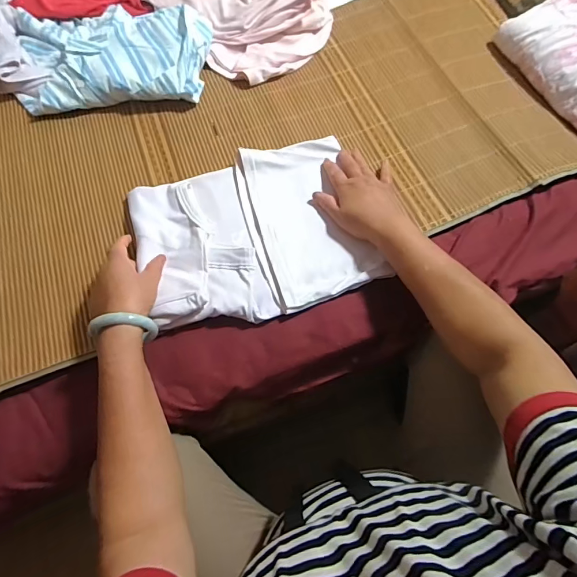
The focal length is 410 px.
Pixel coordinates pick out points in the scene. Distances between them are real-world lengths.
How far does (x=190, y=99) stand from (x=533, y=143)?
55.2 cm

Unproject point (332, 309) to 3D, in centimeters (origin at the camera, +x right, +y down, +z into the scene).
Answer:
(6.0, 2.9, 55.4)

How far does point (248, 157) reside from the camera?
2.078 ft

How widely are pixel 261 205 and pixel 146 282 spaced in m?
0.208

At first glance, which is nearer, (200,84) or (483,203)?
(483,203)

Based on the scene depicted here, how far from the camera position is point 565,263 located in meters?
0.559

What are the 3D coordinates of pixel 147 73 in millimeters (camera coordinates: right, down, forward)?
(-231, -352, 667)

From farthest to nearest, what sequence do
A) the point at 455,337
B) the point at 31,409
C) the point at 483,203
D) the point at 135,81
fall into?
the point at 135,81, the point at 483,203, the point at 31,409, the point at 455,337

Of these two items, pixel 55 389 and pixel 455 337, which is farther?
pixel 55 389

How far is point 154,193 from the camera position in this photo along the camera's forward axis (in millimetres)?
609

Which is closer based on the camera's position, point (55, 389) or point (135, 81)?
point (55, 389)

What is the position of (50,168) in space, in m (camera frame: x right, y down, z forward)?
(-0.386, -0.194, 0.661)

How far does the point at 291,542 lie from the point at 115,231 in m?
0.480

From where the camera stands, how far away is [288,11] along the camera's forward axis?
0.722 meters

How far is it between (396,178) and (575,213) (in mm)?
265

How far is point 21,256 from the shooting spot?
607mm

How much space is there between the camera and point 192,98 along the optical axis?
68.5cm

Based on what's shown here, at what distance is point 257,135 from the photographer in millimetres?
684

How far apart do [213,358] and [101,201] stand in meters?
0.317

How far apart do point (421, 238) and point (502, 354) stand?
0.556ft

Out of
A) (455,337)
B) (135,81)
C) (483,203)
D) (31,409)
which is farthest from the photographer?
(135,81)

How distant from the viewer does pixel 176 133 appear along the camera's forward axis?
2.232ft

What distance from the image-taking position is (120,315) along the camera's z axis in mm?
454
